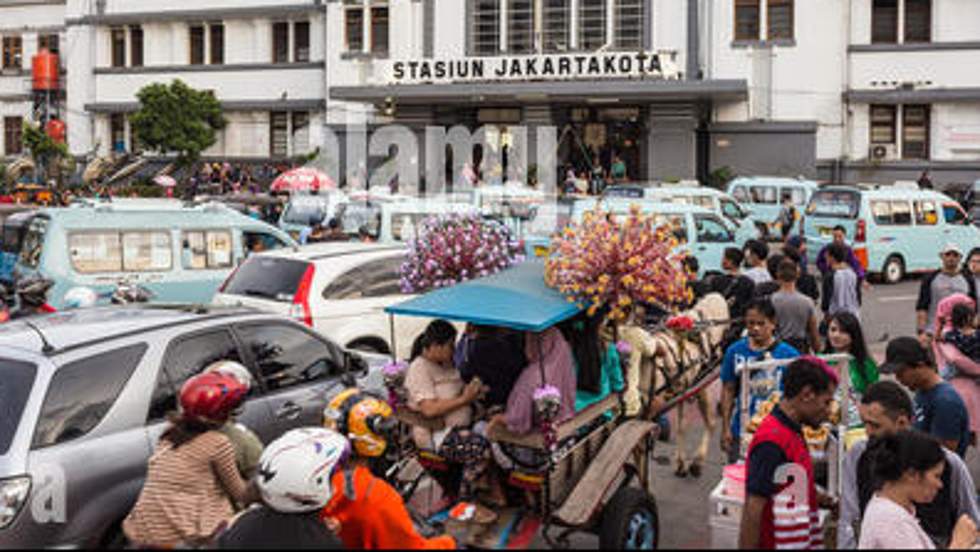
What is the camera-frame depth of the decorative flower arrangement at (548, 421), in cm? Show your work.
Opposite edges: (547, 385), (547, 449)
Actual size across the line of sight ≈ 36.4 cm
Size in the image = 449 − 385 = 64 px
Focal length ≈ 900 px
Distance from the camera = focal length × actual size / size in the image = 900 × 36.4 / 64 = 511.9 cm
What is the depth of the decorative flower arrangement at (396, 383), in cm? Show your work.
Opposite edges: (393, 360), (394, 408)
Actual size across the line of sight ≈ 31.8 cm
Size in the image = √((394 − 393)² + (408 − 360)²) = 48 px
Distance from the camera = focal length × actual size / size in the image = 900 × 31.8 / 48 = 596.2 cm
